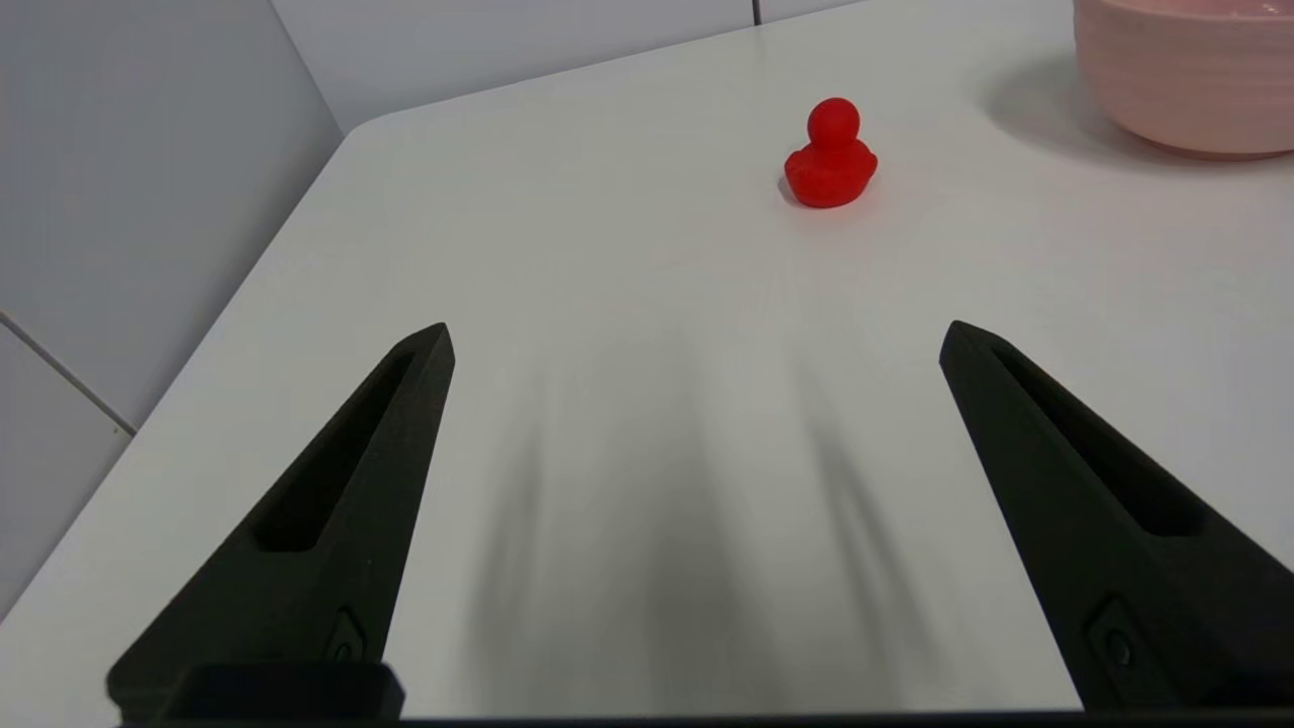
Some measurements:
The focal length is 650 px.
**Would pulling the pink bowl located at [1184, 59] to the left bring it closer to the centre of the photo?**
yes

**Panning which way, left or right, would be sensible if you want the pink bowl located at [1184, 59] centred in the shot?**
right

